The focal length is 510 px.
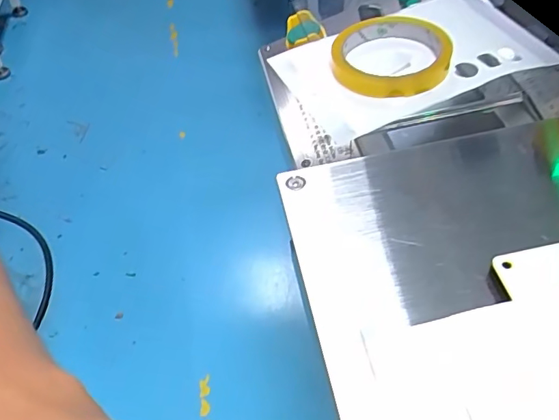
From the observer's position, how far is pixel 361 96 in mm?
408

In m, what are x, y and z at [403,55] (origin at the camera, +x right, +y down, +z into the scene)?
(0.105, -0.131, 0.432)

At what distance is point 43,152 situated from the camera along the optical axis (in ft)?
6.665

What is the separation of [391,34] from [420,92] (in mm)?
88

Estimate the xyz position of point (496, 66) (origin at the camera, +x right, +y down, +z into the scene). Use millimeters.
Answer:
(172, -113, 403)

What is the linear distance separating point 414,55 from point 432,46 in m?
0.016

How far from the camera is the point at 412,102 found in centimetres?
40.0

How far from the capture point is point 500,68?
1.303 ft

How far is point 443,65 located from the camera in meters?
0.391

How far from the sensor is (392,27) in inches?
17.66

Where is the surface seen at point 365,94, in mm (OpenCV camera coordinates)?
(68, -91, 402)

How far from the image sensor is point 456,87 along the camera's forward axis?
1.315 ft

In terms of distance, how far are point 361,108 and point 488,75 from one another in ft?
0.329

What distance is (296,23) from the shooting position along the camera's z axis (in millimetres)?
605

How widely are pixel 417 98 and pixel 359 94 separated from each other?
4.5 cm

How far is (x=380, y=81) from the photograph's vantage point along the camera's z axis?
0.394 meters
